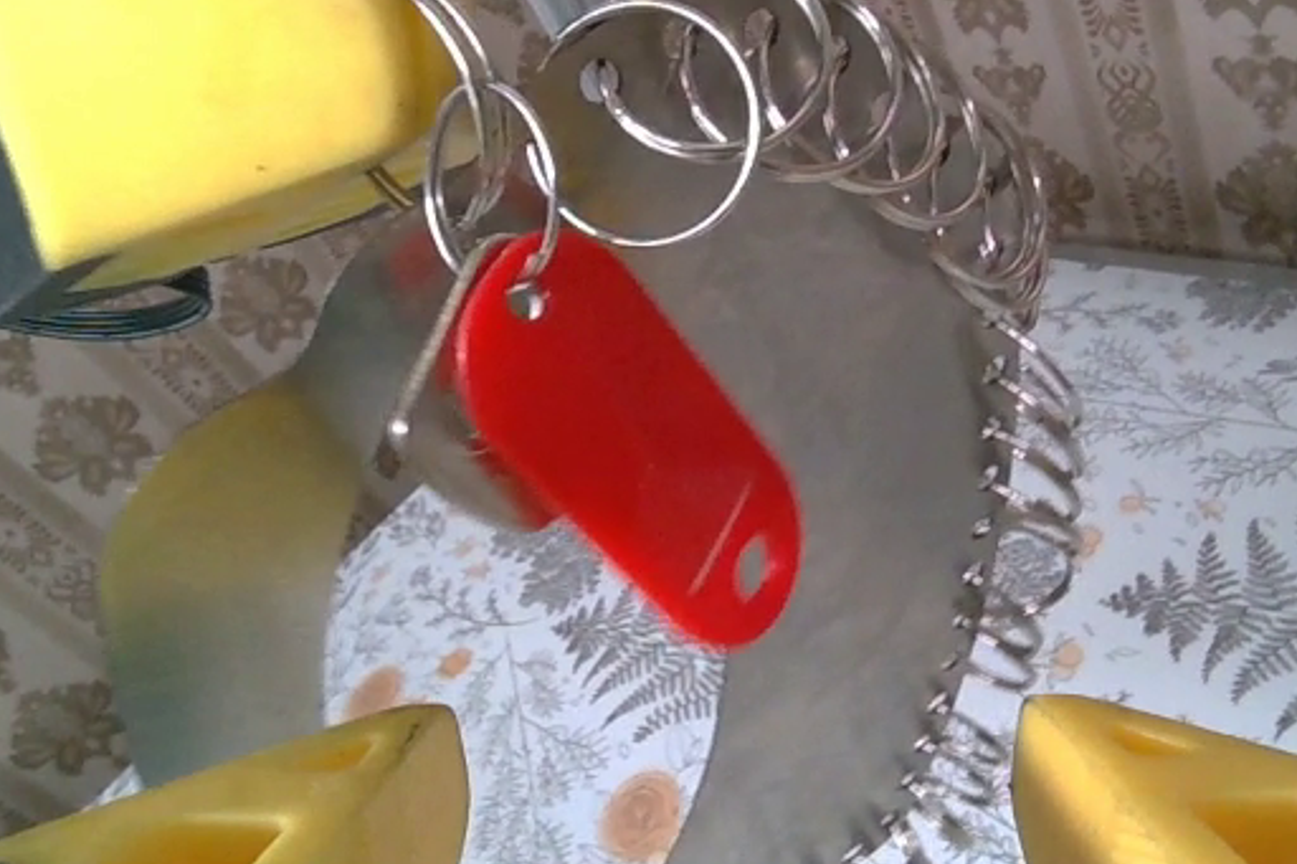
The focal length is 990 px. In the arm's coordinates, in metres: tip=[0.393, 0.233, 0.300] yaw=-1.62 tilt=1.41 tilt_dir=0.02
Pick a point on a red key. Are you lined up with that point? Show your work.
Red key: at (629, 434)
Going straight down, the gripper lands: below the image
Error right in the image: about 0.002 m
Error up in the image: about 0.012 m
Image right, in the arm's axes = (cos(yaw), sin(yaw)) = (cos(-1.62), sin(-1.62)) = (-0.049, -0.999)
Image up, in the arm's axes = (-sin(yaw), cos(yaw)) = (0.999, -0.049)
Move = error right * image right + error up * image up = 0.002 * (-0.049, -0.999) + 0.012 * (0.999, -0.049) = (0.012, -0.003) m
Goal = tip + move = (0.393, 0.233) + (0.012, -0.003) = (0.405, 0.230) m
Distance to move = sqrt(0.012^2 + (-0.003)^2) = 0.012 m
Lined up (within 0.02 m)? 0.012 < 0.02, so yes
